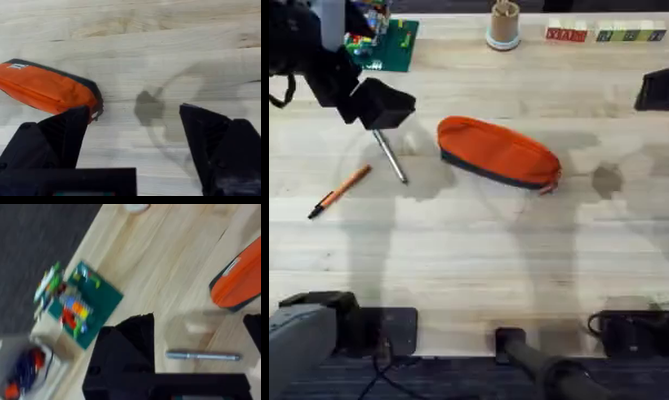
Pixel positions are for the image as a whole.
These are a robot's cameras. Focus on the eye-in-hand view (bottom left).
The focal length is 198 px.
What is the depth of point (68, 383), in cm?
48.1
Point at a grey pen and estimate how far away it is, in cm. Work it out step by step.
Position in the image: (203, 356)
Opposite edges: (165, 354), (240, 356)
Span in pixels = √((240 − 165)² + (356 − 354)²) = 75 px
Actual span ≈ 14.2 cm
Distance from the camera = focal length × actual span / span in pixels = 198 × 14.2 / 75 = 37.5 cm
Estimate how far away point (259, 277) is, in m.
0.32
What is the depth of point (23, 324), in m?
1.70
